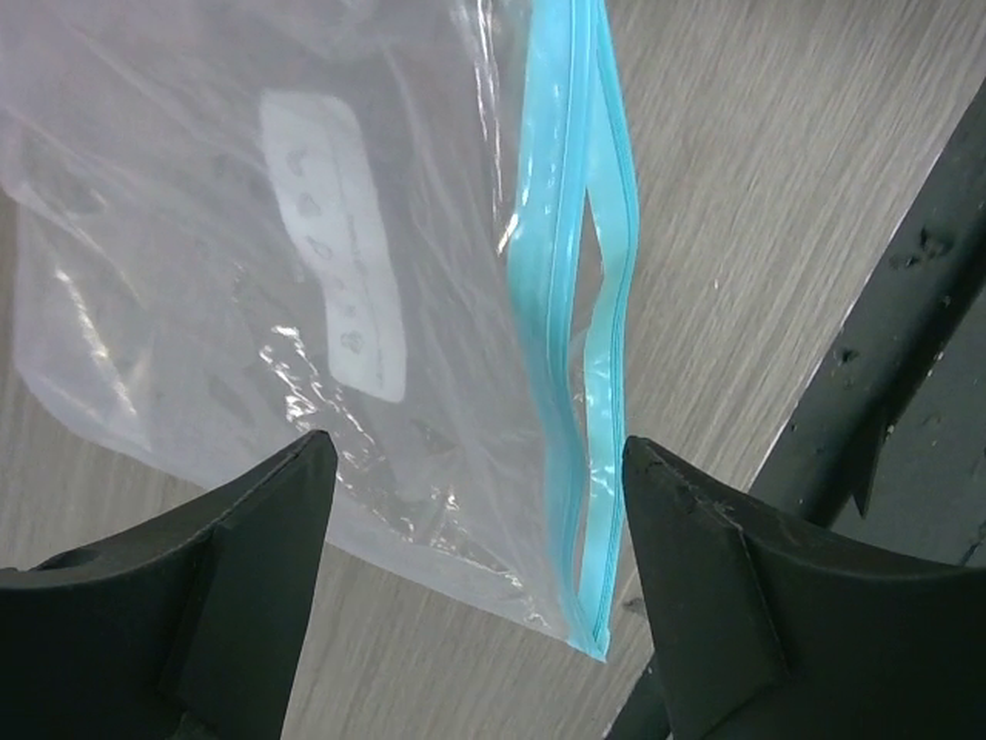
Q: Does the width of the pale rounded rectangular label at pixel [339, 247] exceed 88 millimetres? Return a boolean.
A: False
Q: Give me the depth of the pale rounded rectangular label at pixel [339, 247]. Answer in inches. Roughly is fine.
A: 11 inches.
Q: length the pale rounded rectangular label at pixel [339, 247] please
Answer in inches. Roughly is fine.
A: 6 inches.
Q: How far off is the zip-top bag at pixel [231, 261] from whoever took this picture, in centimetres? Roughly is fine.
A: 29 centimetres.
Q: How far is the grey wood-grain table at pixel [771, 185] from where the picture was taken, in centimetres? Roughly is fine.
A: 25 centimetres.
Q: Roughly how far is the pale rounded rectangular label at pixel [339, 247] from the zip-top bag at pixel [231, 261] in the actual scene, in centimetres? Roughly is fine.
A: 6 centimetres.
